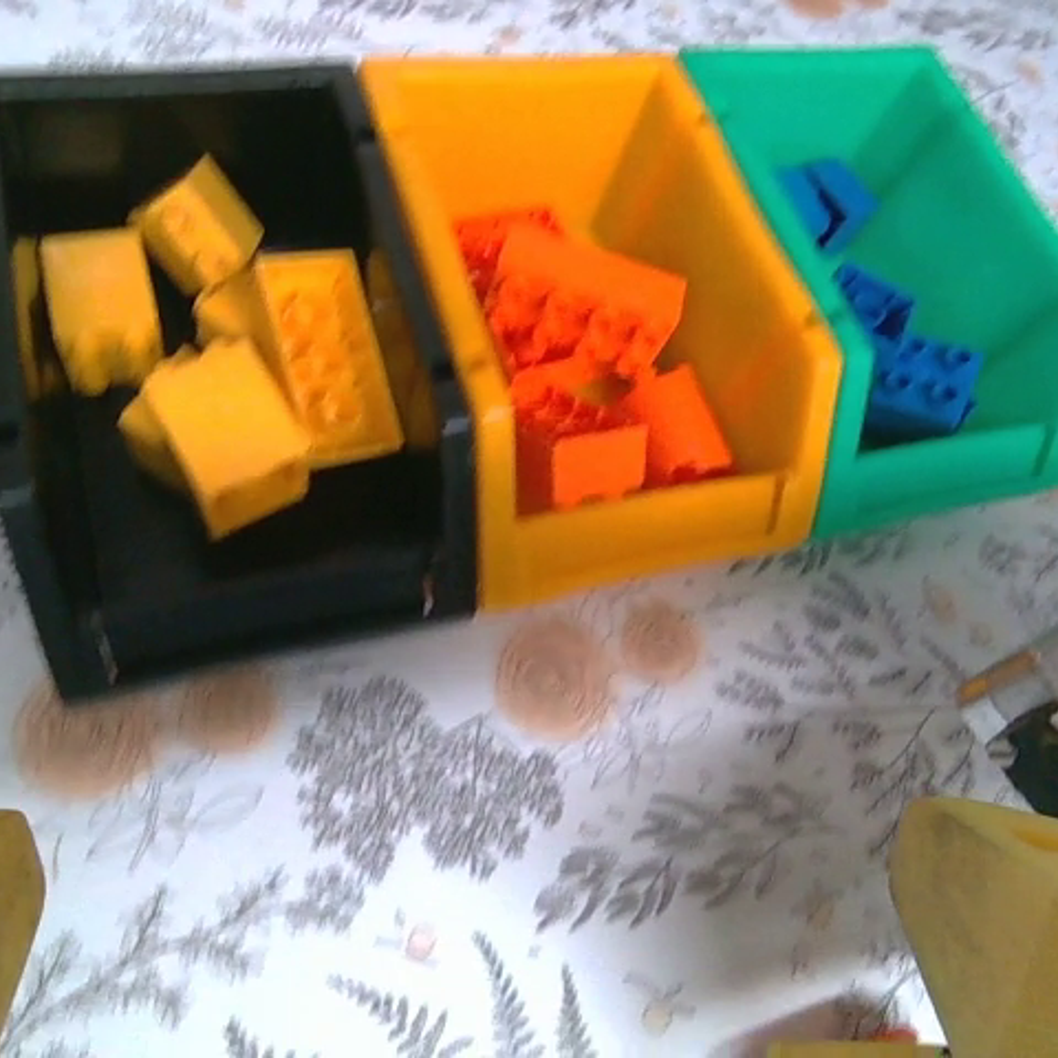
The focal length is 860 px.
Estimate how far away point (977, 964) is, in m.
0.080
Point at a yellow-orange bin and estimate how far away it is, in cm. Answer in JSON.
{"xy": [609, 142], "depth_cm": 32.7}
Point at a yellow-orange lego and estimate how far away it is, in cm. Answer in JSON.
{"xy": [100, 296], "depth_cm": 27.6}
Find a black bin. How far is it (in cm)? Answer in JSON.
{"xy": [36, 175], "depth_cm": 27.1}
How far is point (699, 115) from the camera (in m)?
0.301
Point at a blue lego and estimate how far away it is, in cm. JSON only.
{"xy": [825, 188], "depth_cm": 36.5}
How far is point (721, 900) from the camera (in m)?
0.269
